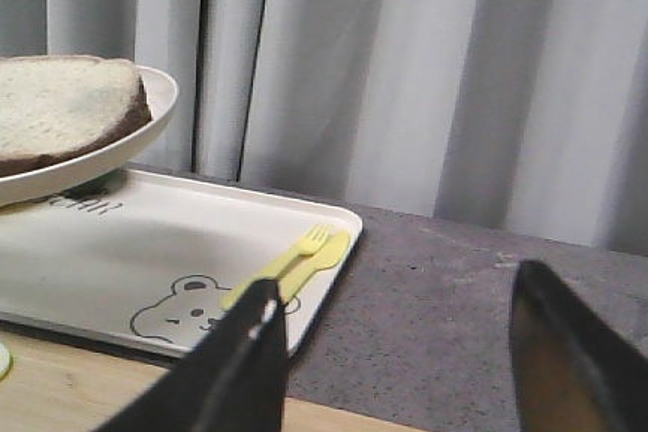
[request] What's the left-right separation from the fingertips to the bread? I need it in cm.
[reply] left by 25
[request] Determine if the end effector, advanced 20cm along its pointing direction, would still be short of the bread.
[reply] yes
